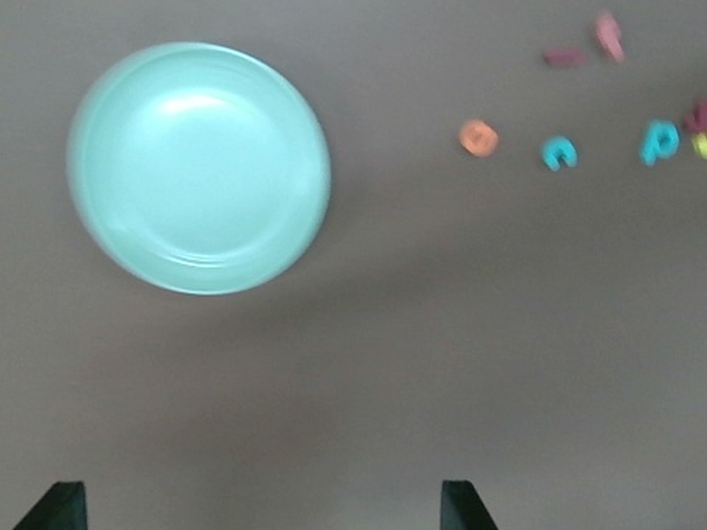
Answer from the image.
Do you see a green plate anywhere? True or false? true
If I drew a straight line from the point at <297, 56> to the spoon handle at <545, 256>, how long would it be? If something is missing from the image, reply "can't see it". can't see it
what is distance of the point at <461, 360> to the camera 56.2cm
